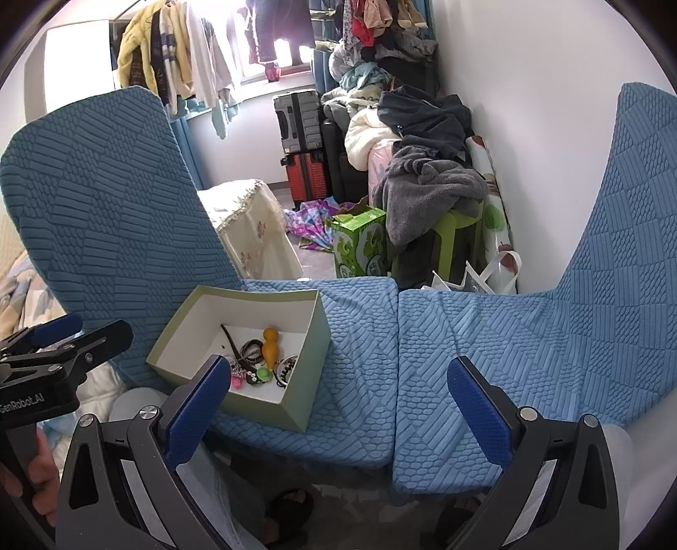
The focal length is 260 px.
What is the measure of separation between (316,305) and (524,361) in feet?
1.185

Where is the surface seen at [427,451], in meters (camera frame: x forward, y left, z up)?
(0.269, -0.118, -0.217)

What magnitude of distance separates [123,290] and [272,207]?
630 millimetres

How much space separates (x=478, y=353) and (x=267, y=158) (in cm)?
229.4

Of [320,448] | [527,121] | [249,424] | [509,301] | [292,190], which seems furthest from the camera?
[292,190]

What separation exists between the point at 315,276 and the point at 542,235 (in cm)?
97.2

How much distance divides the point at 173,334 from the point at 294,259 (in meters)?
0.656

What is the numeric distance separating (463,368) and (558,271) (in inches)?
26.28

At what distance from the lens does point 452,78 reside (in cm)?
92.8

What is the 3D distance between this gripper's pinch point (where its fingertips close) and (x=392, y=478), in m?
0.255

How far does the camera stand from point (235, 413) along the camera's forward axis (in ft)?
1.063

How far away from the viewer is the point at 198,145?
196.8cm

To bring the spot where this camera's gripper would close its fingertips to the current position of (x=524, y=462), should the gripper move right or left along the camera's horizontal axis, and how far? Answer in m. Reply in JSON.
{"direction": "right", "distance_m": 0.046}

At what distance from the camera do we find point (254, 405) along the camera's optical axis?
0.881 ft

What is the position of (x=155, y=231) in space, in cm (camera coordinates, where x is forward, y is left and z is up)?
(35.1, 30.1, 8.6)

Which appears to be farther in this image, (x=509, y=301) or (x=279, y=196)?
(x=279, y=196)

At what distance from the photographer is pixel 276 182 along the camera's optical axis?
226.7 centimetres

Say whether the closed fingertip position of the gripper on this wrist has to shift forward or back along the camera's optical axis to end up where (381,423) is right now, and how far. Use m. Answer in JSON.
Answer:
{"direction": "forward", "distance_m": 0.181}

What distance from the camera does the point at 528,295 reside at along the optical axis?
45.0 centimetres

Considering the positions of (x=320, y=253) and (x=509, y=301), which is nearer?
(x=509, y=301)

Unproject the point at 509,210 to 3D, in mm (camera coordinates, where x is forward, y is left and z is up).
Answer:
(733, -600, 249)

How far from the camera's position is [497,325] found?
40.6 cm

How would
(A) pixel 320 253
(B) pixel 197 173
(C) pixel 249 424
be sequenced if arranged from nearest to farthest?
(C) pixel 249 424, (A) pixel 320 253, (B) pixel 197 173

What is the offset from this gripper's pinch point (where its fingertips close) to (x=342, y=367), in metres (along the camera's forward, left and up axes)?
(0.260, -0.009, -0.095)

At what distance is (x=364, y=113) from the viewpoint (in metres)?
1.086

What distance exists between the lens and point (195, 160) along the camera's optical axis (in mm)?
1975

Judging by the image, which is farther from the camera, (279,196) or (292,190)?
(279,196)
